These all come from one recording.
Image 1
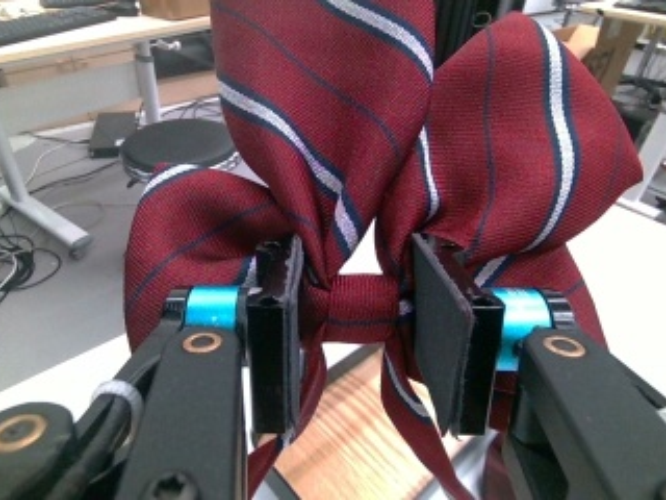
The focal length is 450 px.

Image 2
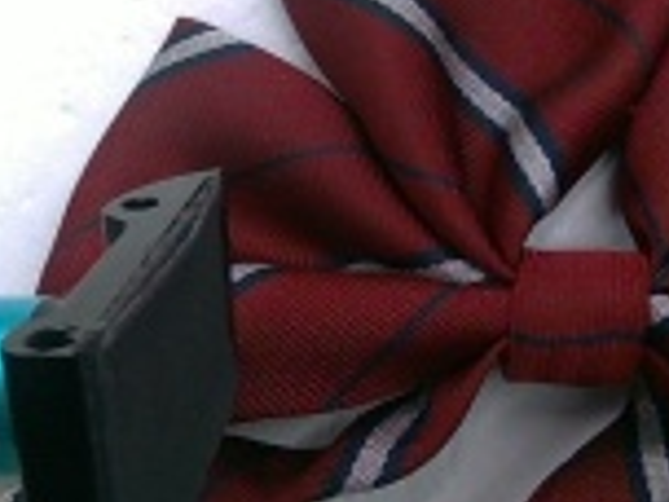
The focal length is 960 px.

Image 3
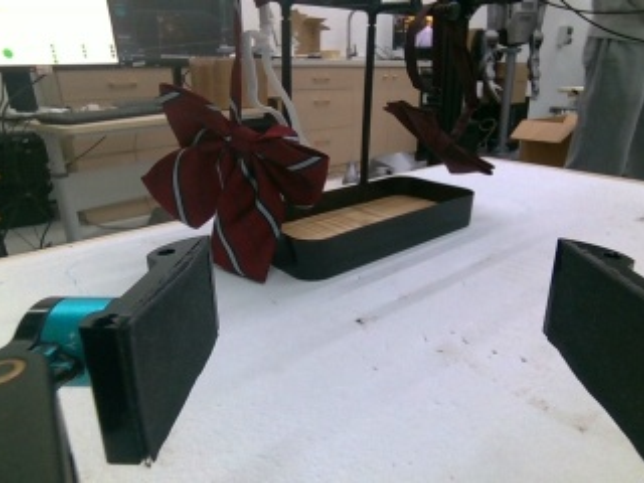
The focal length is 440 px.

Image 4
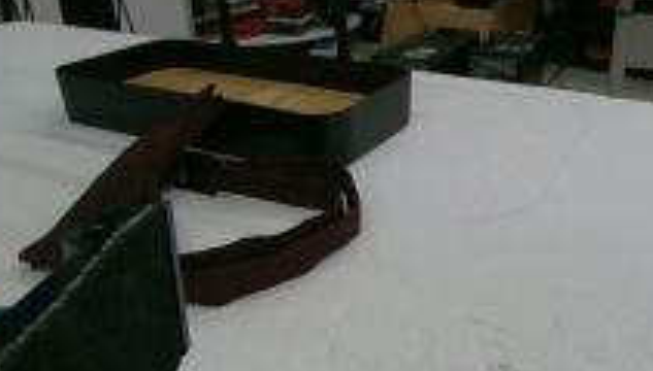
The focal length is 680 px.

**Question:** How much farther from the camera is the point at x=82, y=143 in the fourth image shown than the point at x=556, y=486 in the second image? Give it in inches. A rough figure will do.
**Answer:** 11 inches.

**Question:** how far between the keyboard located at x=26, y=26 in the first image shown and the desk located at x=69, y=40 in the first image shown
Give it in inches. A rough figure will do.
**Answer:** 5 inches.

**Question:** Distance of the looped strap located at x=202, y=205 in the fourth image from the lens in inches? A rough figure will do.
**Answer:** 12 inches.

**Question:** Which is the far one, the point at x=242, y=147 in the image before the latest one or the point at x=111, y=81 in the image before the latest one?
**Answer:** The point at x=111, y=81 in the image before the latest one.

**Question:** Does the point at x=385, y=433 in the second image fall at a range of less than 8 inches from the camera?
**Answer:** Yes.

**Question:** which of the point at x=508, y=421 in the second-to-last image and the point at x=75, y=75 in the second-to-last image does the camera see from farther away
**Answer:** The point at x=75, y=75 in the second-to-last image.

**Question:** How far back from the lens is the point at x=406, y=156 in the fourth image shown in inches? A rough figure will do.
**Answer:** 14 inches.

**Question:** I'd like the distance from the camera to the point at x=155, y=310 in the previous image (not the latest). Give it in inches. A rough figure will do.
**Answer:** 3 inches.

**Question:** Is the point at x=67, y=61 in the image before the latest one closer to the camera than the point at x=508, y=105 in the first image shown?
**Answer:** No.

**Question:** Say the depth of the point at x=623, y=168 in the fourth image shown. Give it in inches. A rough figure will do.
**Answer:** 13 inches.

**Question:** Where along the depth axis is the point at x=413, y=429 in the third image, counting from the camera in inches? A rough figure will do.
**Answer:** 7 inches.

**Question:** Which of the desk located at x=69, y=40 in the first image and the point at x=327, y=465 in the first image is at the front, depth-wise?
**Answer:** The point at x=327, y=465 in the first image.

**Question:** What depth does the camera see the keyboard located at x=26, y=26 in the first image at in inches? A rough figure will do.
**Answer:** 43 inches.

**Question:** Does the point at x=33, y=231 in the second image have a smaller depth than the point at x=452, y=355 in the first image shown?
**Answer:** No.

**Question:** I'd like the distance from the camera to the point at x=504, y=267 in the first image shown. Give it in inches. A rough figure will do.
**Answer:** 4 inches.

